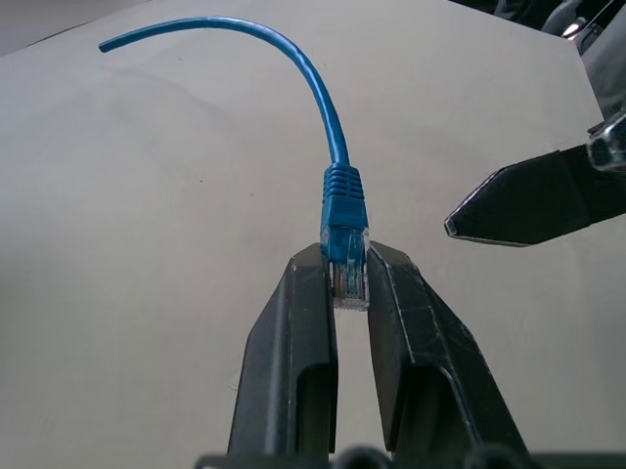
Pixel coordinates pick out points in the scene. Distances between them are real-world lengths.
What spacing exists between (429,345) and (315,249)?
0.131ft

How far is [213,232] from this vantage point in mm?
174

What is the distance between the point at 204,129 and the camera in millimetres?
224

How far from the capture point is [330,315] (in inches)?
2.73

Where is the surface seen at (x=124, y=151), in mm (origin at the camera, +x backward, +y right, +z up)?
(-199, -98, 44)

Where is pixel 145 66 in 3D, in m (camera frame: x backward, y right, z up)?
(-0.259, -0.114, 0.115)

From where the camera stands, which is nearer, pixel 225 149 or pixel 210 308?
pixel 210 308

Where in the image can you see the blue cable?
(323, 92)

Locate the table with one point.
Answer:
[148, 292]

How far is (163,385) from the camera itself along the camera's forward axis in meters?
0.125

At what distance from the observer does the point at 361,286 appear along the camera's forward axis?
0.292 ft

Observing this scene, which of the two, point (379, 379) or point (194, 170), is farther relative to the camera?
point (194, 170)

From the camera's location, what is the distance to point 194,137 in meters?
0.217

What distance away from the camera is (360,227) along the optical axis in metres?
0.099

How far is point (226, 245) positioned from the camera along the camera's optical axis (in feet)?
0.558

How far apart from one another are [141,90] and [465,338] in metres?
0.244

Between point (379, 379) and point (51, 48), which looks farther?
point (51, 48)

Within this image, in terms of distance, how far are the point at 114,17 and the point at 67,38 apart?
54 millimetres

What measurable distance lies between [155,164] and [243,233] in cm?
6.4
